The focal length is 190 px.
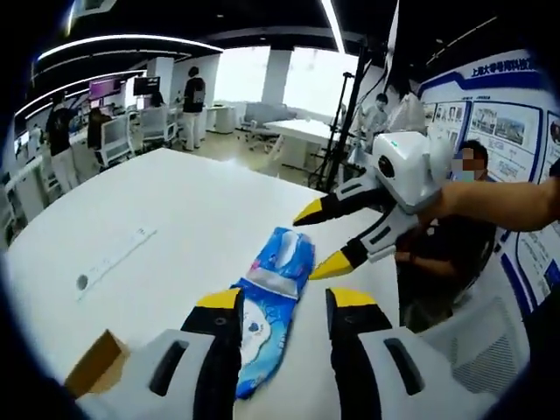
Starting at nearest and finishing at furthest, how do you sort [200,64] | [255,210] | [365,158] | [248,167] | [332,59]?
[255,210]
[365,158]
[248,167]
[332,59]
[200,64]

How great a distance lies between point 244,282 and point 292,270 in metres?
0.080

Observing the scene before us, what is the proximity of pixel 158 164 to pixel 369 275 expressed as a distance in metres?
0.871

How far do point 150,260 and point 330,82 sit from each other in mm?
4902

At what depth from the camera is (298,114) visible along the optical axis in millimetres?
4248

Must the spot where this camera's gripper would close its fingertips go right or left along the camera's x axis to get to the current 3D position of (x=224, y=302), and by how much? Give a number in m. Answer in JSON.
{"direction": "left", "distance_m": 0.030}

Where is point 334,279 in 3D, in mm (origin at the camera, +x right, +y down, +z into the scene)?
(98, 145, 347)

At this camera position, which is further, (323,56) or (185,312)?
(323,56)

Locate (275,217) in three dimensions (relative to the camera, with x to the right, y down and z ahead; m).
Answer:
(-0.030, 0.025, 0.492)

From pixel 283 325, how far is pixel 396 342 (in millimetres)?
214

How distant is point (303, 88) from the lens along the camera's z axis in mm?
3978

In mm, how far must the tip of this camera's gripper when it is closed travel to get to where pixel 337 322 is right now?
59

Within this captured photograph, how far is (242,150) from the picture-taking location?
11.144 ft

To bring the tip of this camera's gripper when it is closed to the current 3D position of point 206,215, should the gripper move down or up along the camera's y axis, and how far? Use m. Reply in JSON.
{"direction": "up", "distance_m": 0.031}

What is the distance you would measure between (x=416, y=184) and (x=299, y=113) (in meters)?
4.750

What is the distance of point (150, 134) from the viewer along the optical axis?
2.285m

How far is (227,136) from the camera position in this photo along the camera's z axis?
4.241 metres

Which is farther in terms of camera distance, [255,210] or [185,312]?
[255,210]

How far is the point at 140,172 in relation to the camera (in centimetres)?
57.7

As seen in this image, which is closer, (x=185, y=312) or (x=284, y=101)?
(x=185, y=312)

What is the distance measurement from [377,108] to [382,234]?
9.509 feet

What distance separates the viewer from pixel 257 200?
54.6 centimetres

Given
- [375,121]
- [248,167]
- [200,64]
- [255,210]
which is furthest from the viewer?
[200,64]

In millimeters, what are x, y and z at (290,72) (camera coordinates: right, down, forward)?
(119, -3507, 3834)

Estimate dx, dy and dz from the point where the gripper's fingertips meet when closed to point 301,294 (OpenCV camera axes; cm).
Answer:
(3.0, 10.6, 18.4)

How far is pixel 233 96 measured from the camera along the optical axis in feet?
14.482

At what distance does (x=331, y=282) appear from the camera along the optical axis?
1.119 ft
